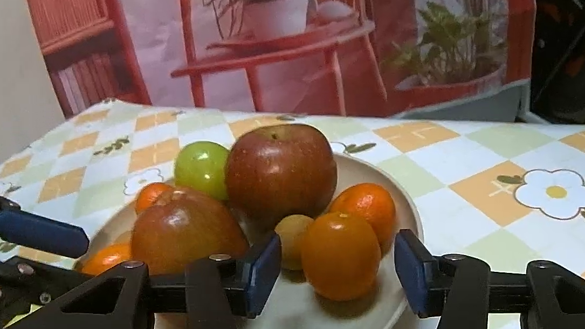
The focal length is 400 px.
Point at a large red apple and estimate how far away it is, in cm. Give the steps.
Location: (280, 170)
Edges: (226, 187), (334, 160)
Apparent size = sqrt((334 - 226)^2 + (187 - 160)^2) = 111 px
Actual size ≈ 6.2 cm
Depth = focal length * actual size / apparent size = 400 * 6.2 / 111 = 22.3 cm
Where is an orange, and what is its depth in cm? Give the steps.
Location: (339, 245)
Edges: (301, 257), (380, 257)
Apparent size = 380 - 301 = 79 px
Actual size ≈ 3.0 cm
Depth = focal length * actual size / apparent size = 400 * 3.0 / 79 = 15.2 cm
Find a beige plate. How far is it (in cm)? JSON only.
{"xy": [295, 319], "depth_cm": 17.5}
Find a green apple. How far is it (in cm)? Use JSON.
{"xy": [199, 168], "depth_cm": 23.8}
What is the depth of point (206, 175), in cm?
23.6
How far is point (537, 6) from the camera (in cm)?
107.5
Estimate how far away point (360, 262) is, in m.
0.145
